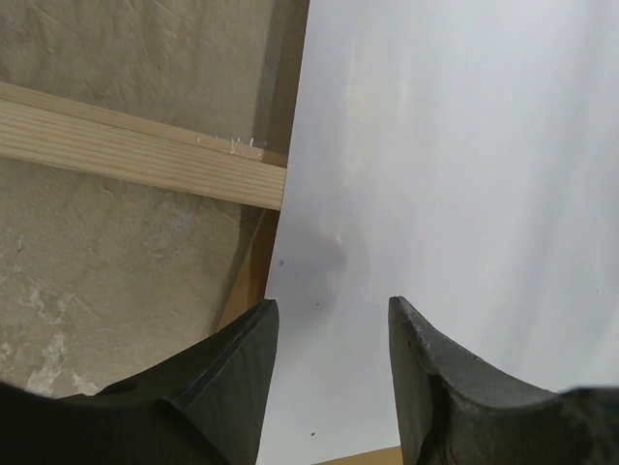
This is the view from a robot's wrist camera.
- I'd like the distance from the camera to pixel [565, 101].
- 20.8 centimetres
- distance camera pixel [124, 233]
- 15.2 centimetres
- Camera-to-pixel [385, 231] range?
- 18.8 centimetres
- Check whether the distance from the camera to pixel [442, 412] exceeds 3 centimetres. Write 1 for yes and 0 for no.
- 1
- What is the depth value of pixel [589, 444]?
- 3.2 centimetres
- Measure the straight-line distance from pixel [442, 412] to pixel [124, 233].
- 12.4 centimetres
